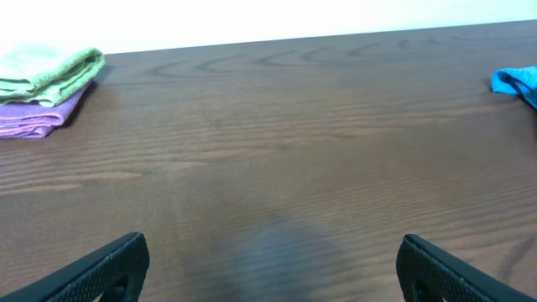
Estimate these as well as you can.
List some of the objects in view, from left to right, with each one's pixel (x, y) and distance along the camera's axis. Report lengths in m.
1. purple cloth: [17, 120]; 0.338 m
2. green cloth: [48, 75]; 0.344 m
3. blue cloth: [522, 82]; 0.452 m

